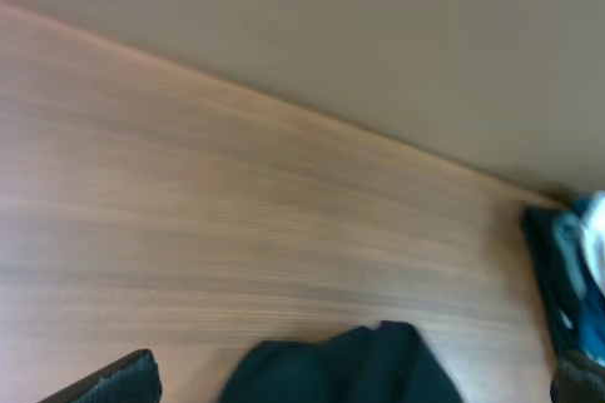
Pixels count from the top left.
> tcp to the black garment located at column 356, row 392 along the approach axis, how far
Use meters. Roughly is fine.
~0.16 meters
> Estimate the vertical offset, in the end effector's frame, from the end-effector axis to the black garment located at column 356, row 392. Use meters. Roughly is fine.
down 0.18 meters
